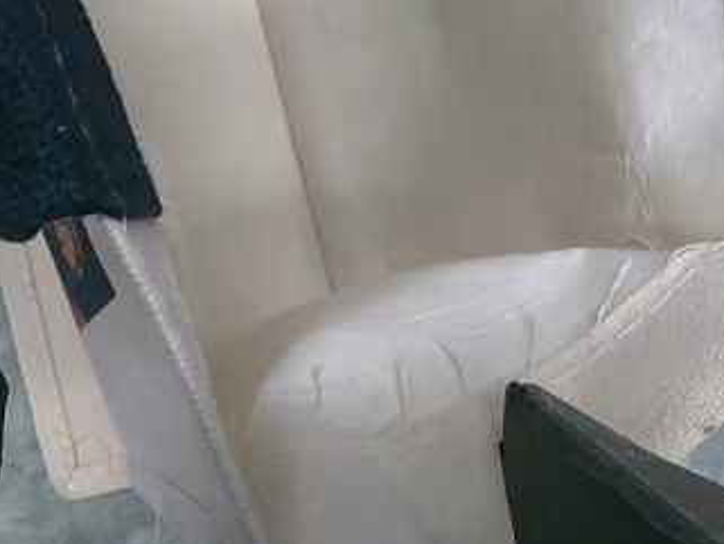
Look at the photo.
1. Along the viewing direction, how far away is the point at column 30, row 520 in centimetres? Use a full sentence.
The depth of the point at column 30, row 520 is 31.5 centimetres.
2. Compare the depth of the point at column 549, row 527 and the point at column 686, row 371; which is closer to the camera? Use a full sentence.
Looking at the point at column 549, row 527 and the point at column 686, row 371, the camera sits closer to the point at column 549, row 527.
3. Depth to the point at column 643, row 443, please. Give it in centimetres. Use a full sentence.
From the viewpoint of this photo, the point at column 643, row 443 is 14.3 centimetres away.
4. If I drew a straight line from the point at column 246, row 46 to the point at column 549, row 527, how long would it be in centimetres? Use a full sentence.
The distance from the point at column 246, row 46 to the point at column 549, row 527 is 30.2 centimetres.
